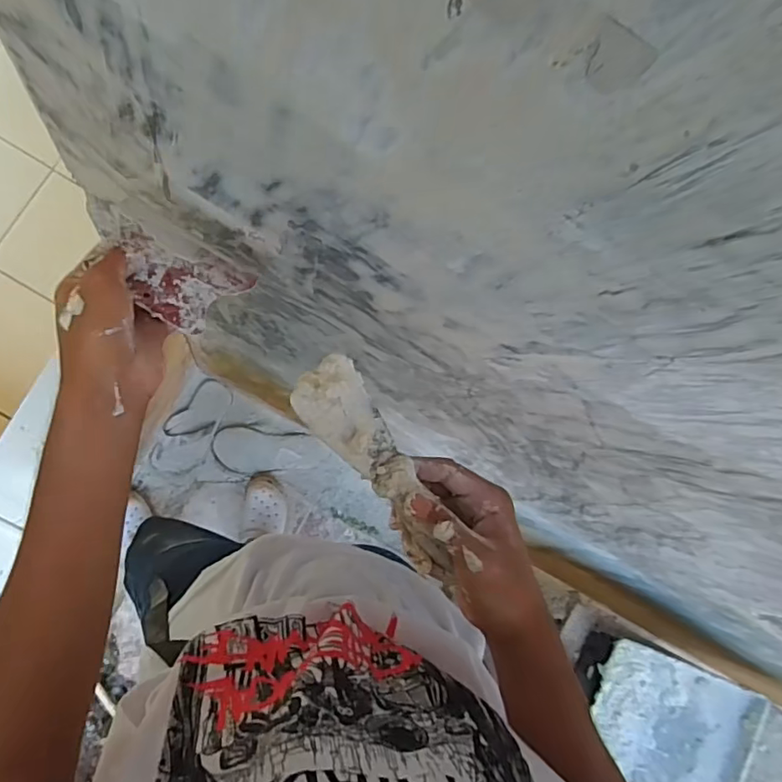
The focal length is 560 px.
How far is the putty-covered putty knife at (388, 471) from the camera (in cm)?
37.7
